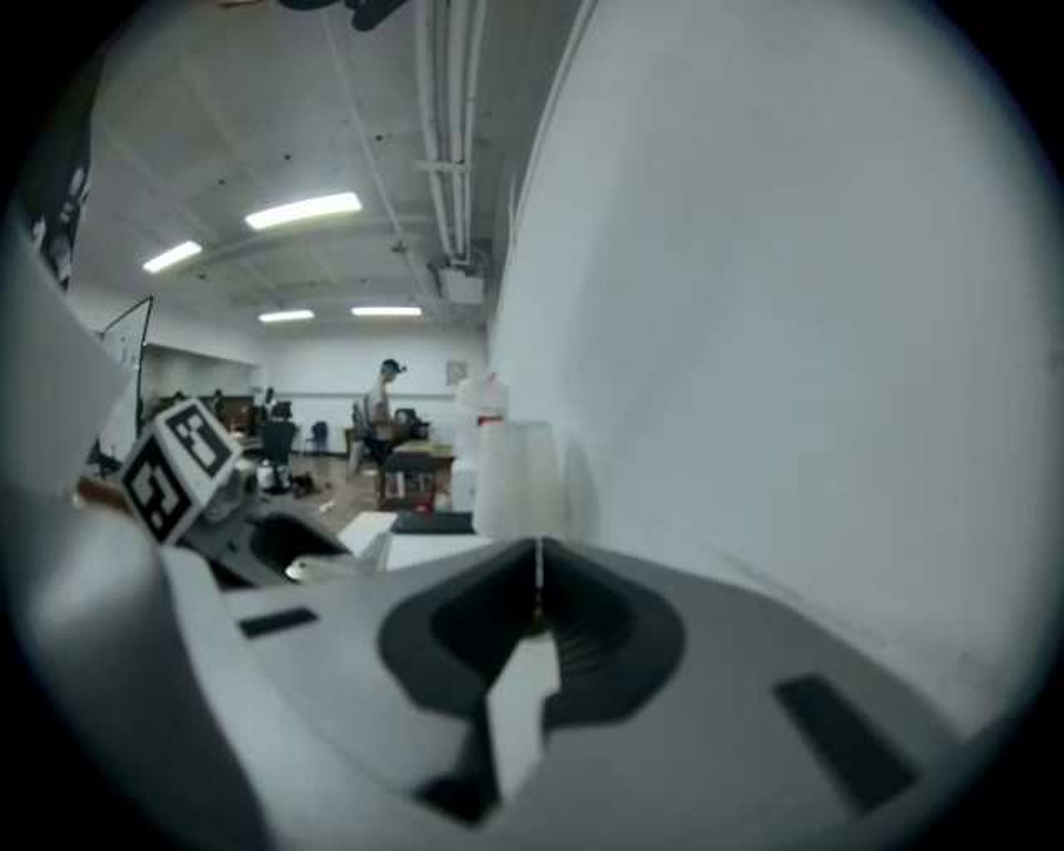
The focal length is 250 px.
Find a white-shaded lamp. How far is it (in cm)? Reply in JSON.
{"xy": [519, 472], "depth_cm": 35.0}
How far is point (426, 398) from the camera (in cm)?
523.8
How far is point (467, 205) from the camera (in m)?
1.550
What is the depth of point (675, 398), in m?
0.186
